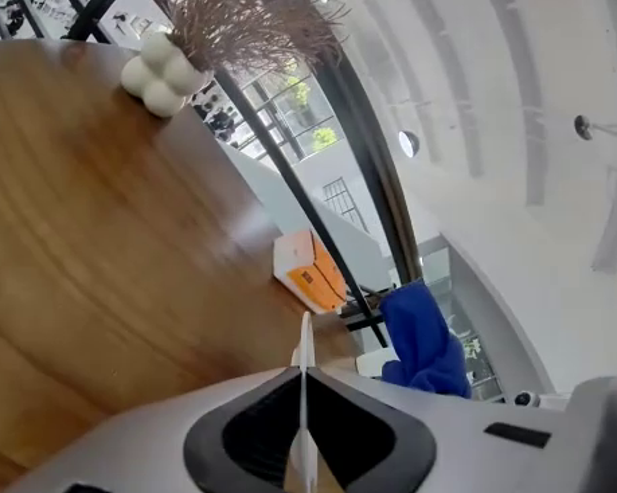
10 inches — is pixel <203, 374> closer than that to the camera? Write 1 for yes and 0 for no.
1
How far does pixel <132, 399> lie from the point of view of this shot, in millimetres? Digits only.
74
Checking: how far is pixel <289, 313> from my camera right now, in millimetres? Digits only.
303
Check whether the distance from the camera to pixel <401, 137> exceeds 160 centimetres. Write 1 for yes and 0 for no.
1
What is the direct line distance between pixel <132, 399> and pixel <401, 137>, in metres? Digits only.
4.294
